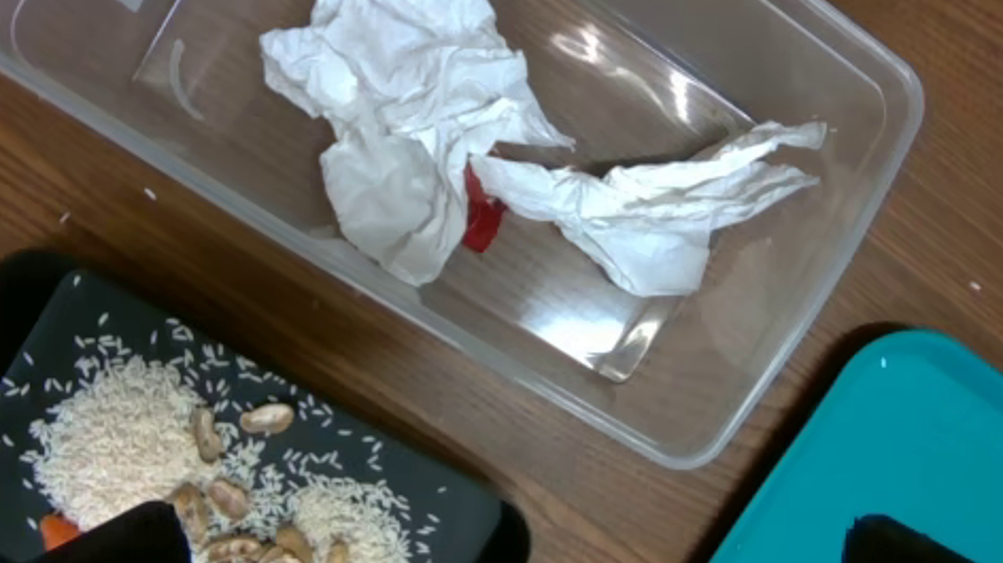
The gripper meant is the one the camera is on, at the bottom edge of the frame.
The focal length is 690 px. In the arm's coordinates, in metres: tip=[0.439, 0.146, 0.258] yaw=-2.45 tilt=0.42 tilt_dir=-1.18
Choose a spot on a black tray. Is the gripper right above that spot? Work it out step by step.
Black tray: at (39, 304)
Spot straight below the gripper: (451, 343)
Gap right in the image ~ -0.195 m
Gap up in the image ~ 0.015 m
Image right, in the arm's axes = (cos(yaw), sin(yaw)) = (cos(-2.45), sin(-2.45)) = (-0.770, -0.638)
Image up, in the arm's axes = (-sin(yaw), cos(yaw)) = (0.638, -0.770)
Move = gap right * image right + gap up * image up = -0.195 * (-0.770, -0.638) + 0.015 * (0.638, -0.770) = (0.160, 0.113) m
New position = tip + move = (0.439, 0.146) + (0.160, 0.113) = (0.599, 0.259) m
Distance to move = sqrt(0.160**2 + 0.113**2) = 0.196 m
Lined up (within 0.02 m)? 0.196 >= 0.02, so no
